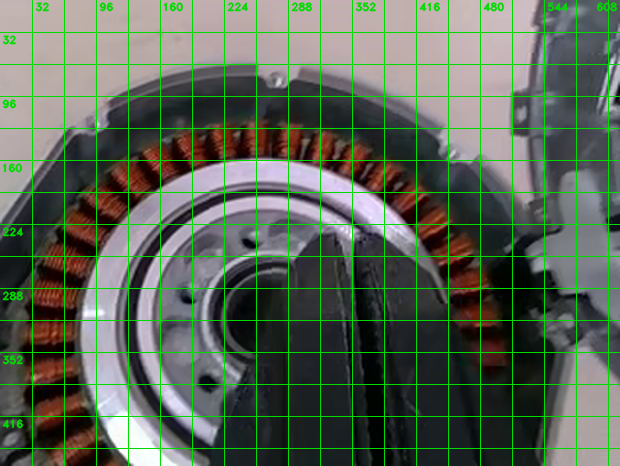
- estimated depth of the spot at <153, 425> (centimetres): 11.1
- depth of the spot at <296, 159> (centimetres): 13.8
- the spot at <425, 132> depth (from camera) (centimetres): 13.9
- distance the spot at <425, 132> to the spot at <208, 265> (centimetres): 4.6
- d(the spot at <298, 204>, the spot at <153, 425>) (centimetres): 4.3
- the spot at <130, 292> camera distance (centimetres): 11.9
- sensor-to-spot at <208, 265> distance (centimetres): 12.3
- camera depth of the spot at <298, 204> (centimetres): 13.1
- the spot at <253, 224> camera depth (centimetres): 12.7
